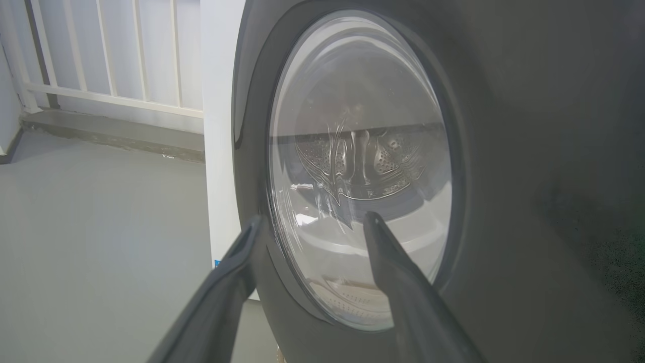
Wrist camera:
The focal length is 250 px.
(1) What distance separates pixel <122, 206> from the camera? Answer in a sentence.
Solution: Measured from the camera, pixel <122, 206> is 85.2 cm away.
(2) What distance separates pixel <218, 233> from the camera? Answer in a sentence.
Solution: Measured from the camera, pixel <218, 233> is 51.4 cm away.
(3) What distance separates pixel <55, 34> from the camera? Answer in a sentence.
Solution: Measured from the camera, pixel <55, 34> is 97.5 cm away.
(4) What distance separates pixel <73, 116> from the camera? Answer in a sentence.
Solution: Measured from the camera, pixel <73, 116> is 119.7 cm away.
